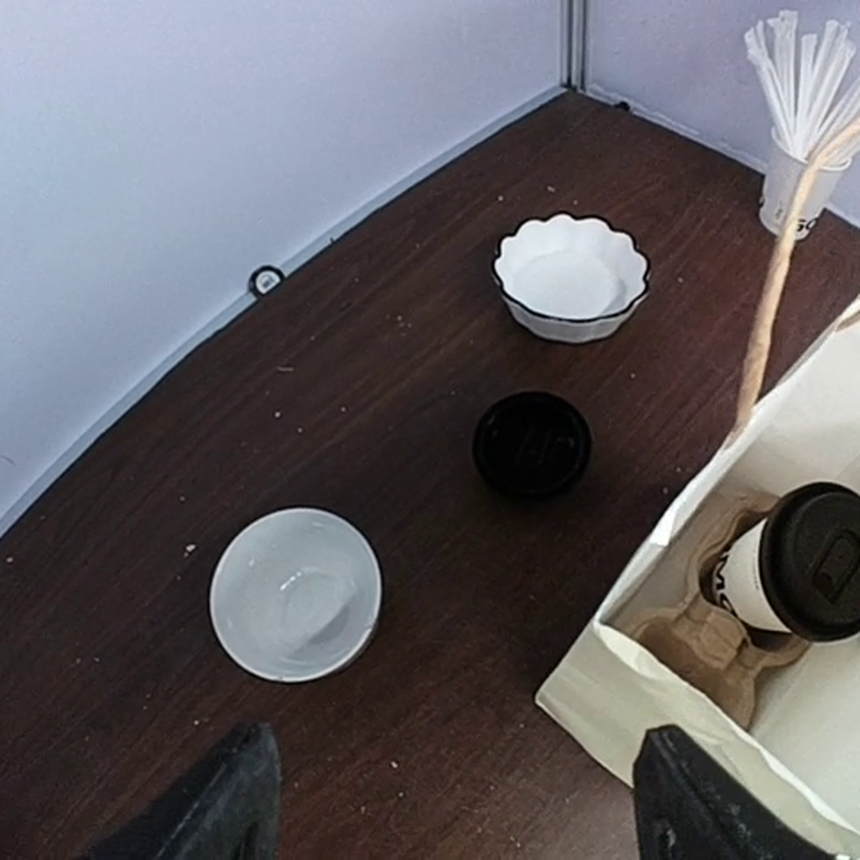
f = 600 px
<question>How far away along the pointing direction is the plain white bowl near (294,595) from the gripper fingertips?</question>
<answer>26.7 cm</answer>
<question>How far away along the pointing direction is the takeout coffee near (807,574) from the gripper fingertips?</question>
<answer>15.8 cm</answer>
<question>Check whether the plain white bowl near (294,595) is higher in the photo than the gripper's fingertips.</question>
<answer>yes</answer>
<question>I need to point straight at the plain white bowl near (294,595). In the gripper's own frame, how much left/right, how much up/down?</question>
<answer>left 11.5 cm / down 17.8 cm</answer>
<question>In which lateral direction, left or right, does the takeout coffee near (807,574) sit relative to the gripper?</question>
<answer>right</answer>
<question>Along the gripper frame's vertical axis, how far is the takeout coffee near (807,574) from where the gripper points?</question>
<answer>down 8.4 cm</answer>
